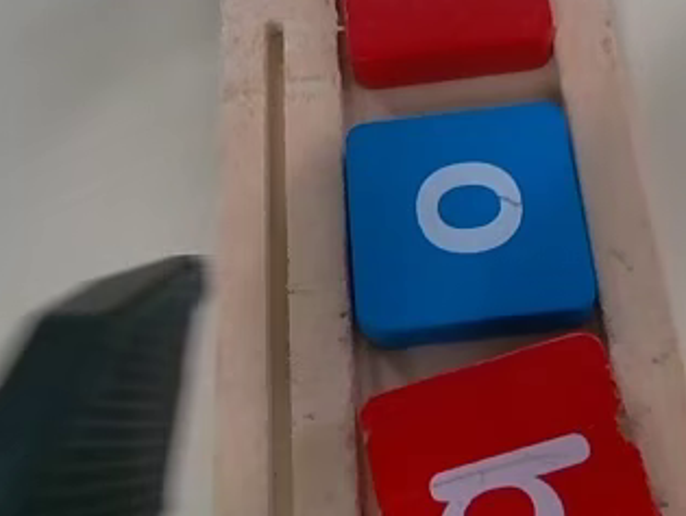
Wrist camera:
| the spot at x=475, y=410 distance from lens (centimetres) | 10 |
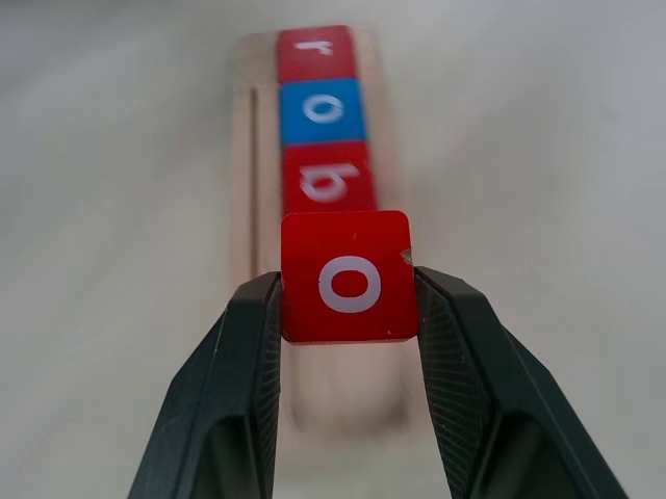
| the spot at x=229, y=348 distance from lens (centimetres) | 7 |
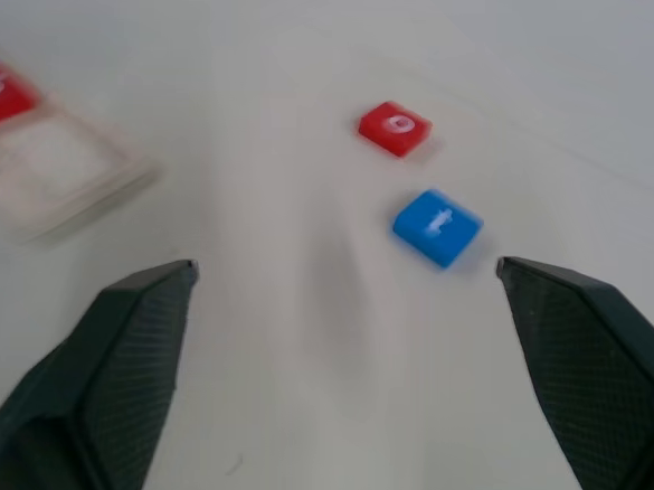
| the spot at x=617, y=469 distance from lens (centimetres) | 6 |
